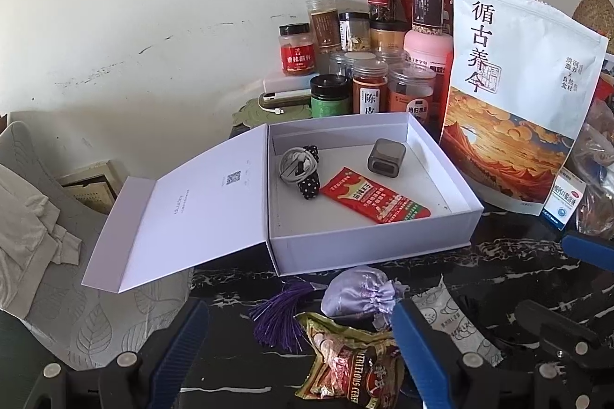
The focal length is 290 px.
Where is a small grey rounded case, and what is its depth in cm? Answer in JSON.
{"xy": [385, 157], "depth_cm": 37.0}
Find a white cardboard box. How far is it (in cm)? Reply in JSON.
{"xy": [375, 236], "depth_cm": 26.8}
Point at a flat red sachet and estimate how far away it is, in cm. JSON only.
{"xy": [375, 201], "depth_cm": 34.3}
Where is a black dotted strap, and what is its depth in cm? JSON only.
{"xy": [310, 185], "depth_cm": 36.2}
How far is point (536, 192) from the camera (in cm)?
29.3
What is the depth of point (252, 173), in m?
0.333
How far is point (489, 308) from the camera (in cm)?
24.3
